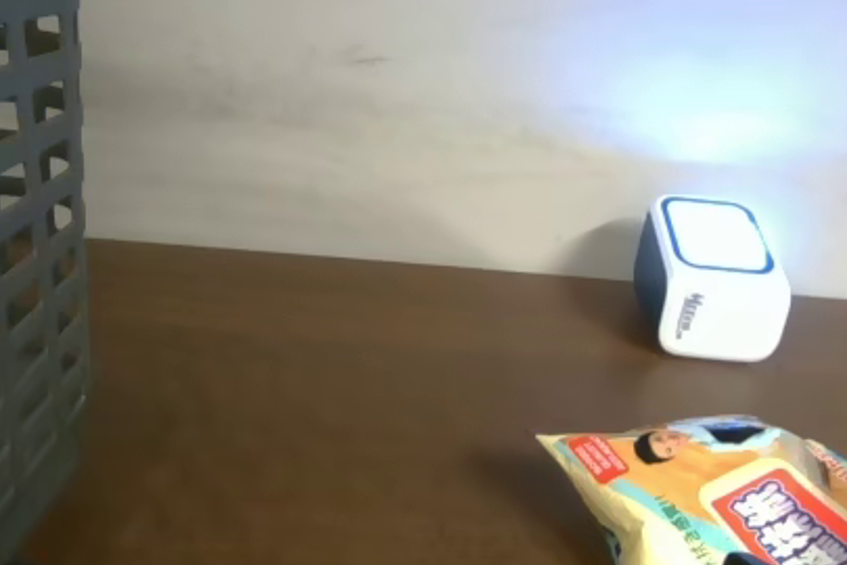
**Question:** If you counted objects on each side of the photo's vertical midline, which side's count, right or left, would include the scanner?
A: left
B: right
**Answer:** B

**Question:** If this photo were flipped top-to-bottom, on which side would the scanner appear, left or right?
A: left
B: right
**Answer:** B

